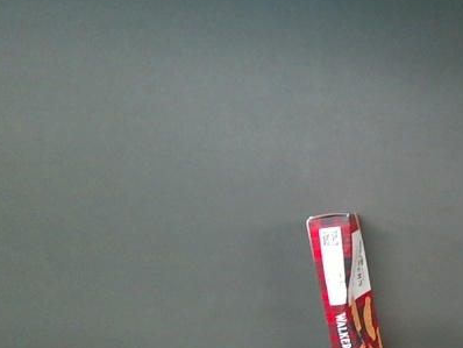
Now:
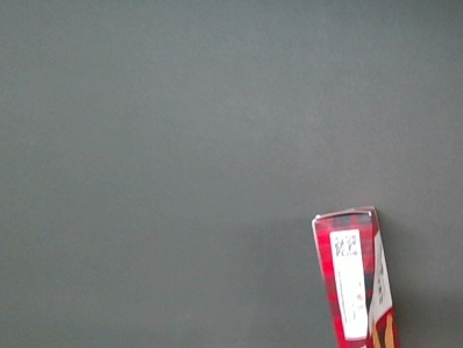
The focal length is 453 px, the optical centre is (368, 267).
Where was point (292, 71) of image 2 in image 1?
[293, 110]
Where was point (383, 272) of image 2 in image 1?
[363, 263]
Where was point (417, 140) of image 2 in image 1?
[388, 161]
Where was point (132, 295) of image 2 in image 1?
[169, 281]
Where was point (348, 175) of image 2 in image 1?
[336, 188]
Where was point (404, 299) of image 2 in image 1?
[380, 285]
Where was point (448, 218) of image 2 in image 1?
[413, 221]
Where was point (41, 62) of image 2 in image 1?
[106, 105]
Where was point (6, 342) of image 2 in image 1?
[72, 318]
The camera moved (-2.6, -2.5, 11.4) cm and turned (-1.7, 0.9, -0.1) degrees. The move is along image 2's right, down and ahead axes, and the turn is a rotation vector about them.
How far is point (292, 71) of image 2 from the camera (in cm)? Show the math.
Same point in image 1: (293, 110)
Lens distortion: small
Without the rotation = (293, 110) rotated by (1.7, -0.9, 0.1) degrees = (285, 94)
Parallax in y = 94 - 71 = 23 px
Pixels from centre = 94 - 267 = -173 px
Depth = (focal length * move down - pixels from centre * move ahead) / parallax = (453 * (-2.5) - (-173) * 11.4) / 23 = (-1132.5 - (-1972.2)) / 23 = 839.7 / 23 = 36.5 cm
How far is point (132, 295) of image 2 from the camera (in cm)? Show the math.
Same point in image 1: (169, 281)
Lens distortion: small
Without the rotation = (169, 281) rotated by (1.7, -0.9, 0.1) degrees = (161, 267)
Parallax in x = 161 - 132 = 29 px
Pixels from centre = 161 - 368 = -207 px
Depth = (focal length * move right - pixels from centre * move ahead) / parallax = (453 * (-2.6) - (-207) * 11.4) / 29 = (-1177.8 - (-2359.8)) / 29 = 1182 / 29 = 40.8 cm
